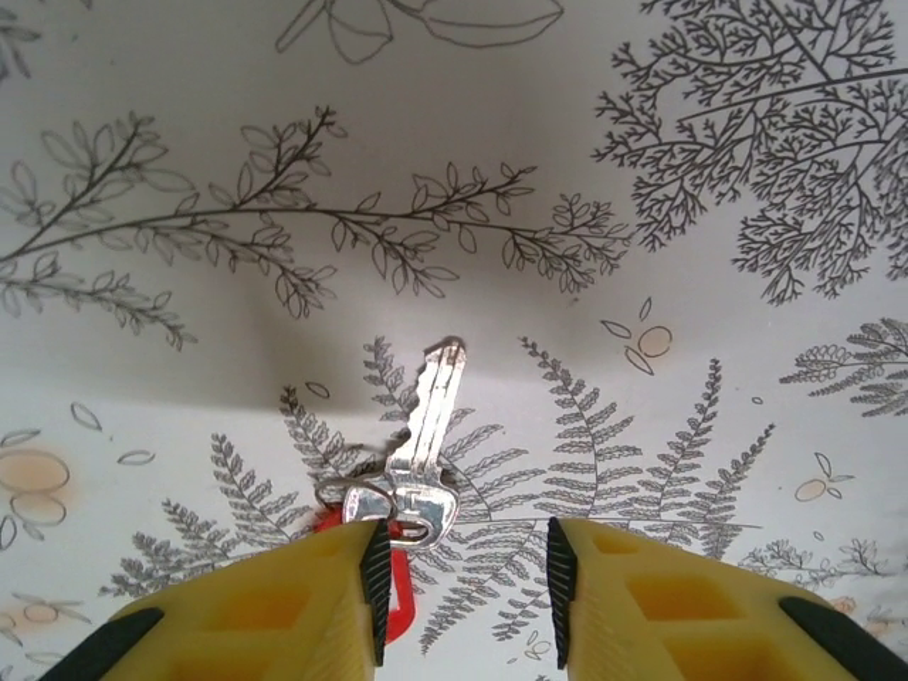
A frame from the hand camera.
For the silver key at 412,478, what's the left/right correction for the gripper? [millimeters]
left by 12 mm
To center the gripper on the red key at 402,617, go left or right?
left
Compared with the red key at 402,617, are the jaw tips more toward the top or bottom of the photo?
top
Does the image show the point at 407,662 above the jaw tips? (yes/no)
no
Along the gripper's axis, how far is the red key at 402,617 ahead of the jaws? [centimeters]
about 3 cm
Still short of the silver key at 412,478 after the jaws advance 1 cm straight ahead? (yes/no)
yes
